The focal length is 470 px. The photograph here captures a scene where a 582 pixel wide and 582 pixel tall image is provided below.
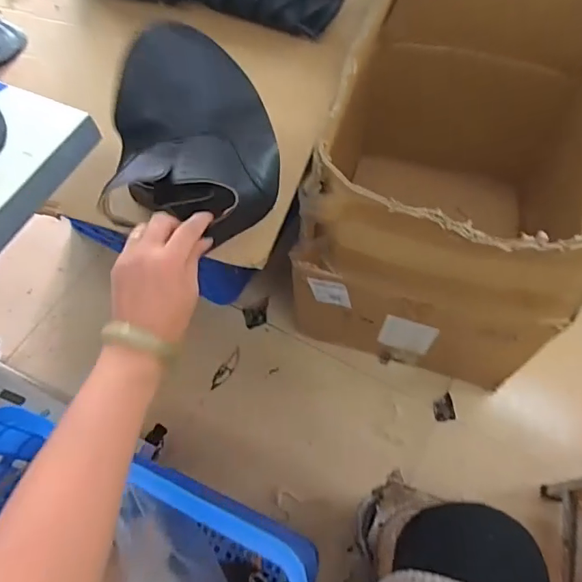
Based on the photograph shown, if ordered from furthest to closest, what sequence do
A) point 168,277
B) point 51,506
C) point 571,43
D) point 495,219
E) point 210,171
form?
point 495,219 > point 571,43 > point 210,171 > point 168,277 > point 51,506

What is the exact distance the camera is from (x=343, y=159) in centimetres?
138.5

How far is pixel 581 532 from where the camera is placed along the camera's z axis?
0.82m

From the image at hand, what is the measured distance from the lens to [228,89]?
492 millimetres

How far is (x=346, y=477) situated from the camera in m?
1.04

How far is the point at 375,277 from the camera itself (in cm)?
80.2

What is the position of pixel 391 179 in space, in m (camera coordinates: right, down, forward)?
(0.302, -0.335, 1.377)

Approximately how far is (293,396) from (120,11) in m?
0.86

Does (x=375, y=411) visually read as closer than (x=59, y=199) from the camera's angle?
No

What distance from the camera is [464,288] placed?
718mm

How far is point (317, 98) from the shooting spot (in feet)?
2.58

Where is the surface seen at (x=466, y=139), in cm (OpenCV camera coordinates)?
(47.5, -41.0, 123.3)

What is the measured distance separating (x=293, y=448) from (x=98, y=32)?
90.9cm

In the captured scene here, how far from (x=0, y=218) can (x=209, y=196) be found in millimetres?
203

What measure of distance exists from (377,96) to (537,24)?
42.1cm

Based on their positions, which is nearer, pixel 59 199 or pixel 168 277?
pixel 168 277

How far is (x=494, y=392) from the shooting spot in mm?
1072

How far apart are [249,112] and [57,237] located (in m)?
0.99

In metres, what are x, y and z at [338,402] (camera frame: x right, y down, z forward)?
(0.113, 0.255, 1.104)

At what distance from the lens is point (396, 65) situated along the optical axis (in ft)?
3.97

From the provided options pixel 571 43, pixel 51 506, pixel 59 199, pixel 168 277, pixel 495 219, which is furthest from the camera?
pixel 495 219

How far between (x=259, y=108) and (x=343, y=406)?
0.77 meters
